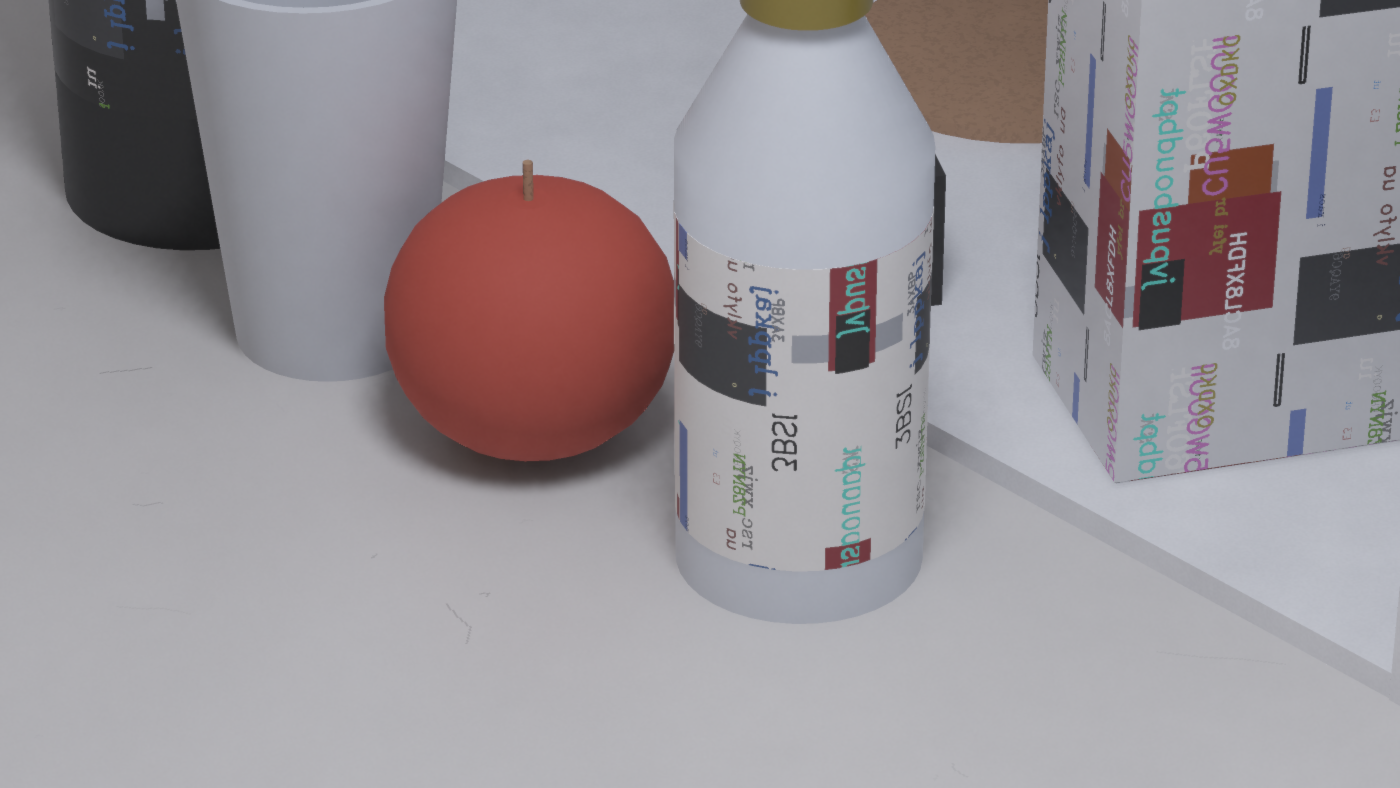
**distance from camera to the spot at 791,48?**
The camera is 1017 millimetres from the spot at 791,48.

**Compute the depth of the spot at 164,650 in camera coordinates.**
1070 millimetres, roughly.

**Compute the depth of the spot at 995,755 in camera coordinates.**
1035 millimetres from the camera.

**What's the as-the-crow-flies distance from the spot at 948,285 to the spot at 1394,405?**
132 millimetres

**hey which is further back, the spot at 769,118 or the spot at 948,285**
The farther one is the spot at 948,285.

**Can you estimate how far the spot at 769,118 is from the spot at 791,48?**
Close to 16 millimetres.

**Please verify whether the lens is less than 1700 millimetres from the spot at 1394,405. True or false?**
true

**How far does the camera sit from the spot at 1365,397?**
That's 1124 millimetres.

